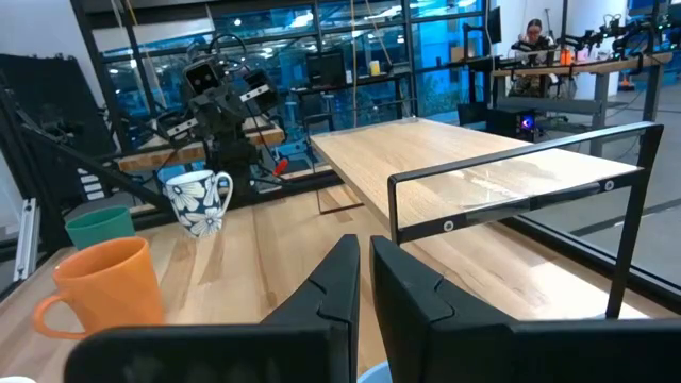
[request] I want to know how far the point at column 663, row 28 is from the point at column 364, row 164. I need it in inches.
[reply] It's about 145in.
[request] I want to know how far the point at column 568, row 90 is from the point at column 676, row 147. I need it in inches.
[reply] It's about 41in.
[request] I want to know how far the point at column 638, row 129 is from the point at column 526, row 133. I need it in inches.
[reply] It's about 141in.
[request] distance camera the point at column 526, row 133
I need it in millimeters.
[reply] I'd estimate 3385mm.
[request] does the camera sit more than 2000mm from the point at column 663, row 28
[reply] Yes
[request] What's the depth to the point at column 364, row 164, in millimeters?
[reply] The camera is 382mm from the point at column 364, row 164.
